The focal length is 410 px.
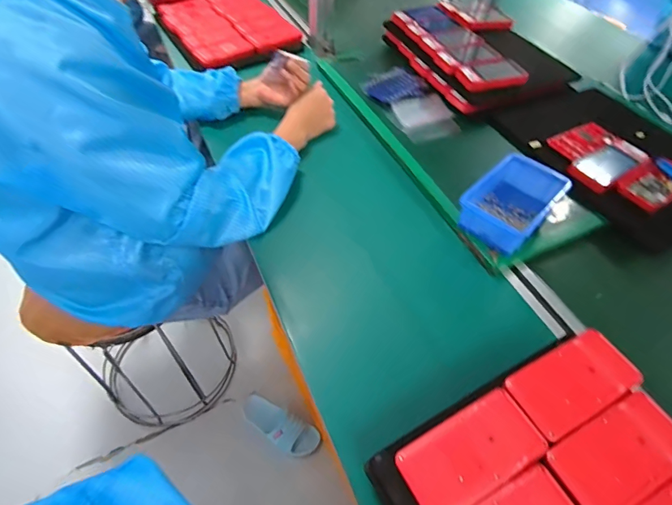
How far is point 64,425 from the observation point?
1.338m

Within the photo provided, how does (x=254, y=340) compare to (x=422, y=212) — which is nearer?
(x=422, y=212)

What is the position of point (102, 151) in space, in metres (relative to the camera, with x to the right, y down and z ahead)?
(-0.251, -0.109, 0.439)

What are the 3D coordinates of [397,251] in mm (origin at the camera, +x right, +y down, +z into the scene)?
(93, -2, 609)

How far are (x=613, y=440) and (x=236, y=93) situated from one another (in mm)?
745

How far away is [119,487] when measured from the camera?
303 millimetres

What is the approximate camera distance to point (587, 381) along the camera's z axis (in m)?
0.383

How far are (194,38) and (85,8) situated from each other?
2.015ft

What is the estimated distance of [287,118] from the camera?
2.316 ft

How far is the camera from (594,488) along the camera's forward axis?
33.3 centimetres

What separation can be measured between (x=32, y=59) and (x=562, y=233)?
66.8 cm

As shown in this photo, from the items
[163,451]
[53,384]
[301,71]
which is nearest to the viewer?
[301,71]

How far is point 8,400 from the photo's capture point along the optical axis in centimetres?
134.9

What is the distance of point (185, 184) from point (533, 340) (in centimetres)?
45.5

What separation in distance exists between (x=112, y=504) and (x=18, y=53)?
393 millimetres

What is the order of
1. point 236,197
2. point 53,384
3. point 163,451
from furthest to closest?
point 53,384, point 163,451, point 236,197

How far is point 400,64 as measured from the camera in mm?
864

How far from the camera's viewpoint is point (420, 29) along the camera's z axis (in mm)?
853

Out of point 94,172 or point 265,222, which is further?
point 265,222

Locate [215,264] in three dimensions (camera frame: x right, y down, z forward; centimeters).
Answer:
(-22.8, 2.3, 77.4)

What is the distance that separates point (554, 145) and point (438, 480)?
0.591 meters

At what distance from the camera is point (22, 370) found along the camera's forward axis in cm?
141.5

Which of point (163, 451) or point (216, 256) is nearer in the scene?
point (216, 256)
